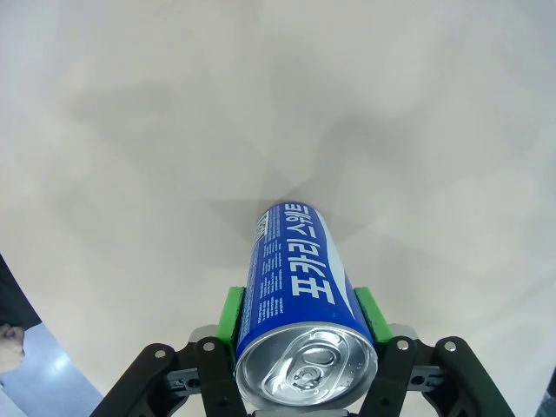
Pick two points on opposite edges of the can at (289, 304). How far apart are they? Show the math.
Real size ≈ 4.4 cm
Edge pixels: (244, 304), (359, 306)
Apparent size = √((359 − 244)² + (306 − 304)²) = 115 px
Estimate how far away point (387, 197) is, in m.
0.216
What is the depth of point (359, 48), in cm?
18.1
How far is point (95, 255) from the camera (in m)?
0.232
